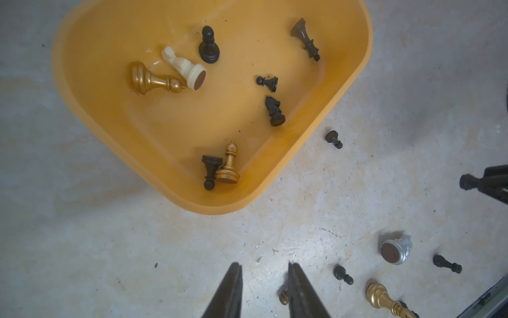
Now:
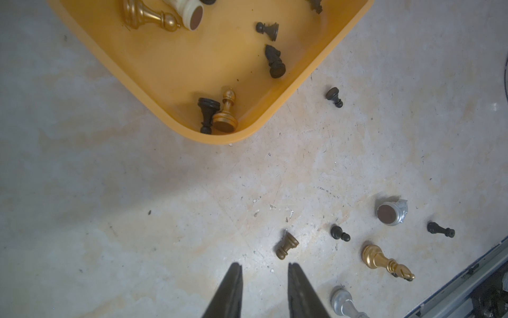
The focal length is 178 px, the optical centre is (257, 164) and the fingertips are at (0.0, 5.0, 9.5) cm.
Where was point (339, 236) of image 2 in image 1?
[342, 277]
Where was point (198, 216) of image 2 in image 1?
[202, 265]
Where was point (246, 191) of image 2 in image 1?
[248, 238]
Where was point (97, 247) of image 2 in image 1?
[106, 303]
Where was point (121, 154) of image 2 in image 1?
[129, 211]
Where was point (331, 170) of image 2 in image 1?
[332, 210]
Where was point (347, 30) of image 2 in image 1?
[348, 85]
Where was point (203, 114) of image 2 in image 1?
[206, 169]
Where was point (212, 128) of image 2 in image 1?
[215, 181]
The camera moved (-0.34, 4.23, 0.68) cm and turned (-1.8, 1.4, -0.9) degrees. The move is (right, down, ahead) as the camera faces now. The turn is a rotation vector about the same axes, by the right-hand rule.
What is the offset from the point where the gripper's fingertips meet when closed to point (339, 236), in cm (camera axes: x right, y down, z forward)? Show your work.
Same point in image 1: (342, 277)
Lens distortion: small, but non-square pixels can throw off triangulation
Depth by eye ≈ 21.9 cm
Right of the camera ≈ 10.0 cm
Down from the camera ≈ 8.2 cm
From the fingertips = (right, down, depth) − fingertips = (10.0, 8.2, 21.9) − (0.0, 5.0, 9.5) = (10.0, 3.2, 12.4) cm
If I closed now, would that point be between the fingertips? no
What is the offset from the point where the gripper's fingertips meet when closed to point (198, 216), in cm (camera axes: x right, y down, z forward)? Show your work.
Same point in image 1: (202, 265)
Lens distortion: small, but non-square pixels can throw off triangulation
Depth by eye ≈ 17.9 cm
Right of the camera ≈ -6.0 cm
Down from the camera ≈ 4.8 cm
From the fingertips = (right, down, depth) − fingertips = (-6.0, 4.8, 17.9) − (0.0, 5.0, 9.5) = (-6.0, -0.2, 8.4) cm
If I closed now, would that point be between the fingertips? no
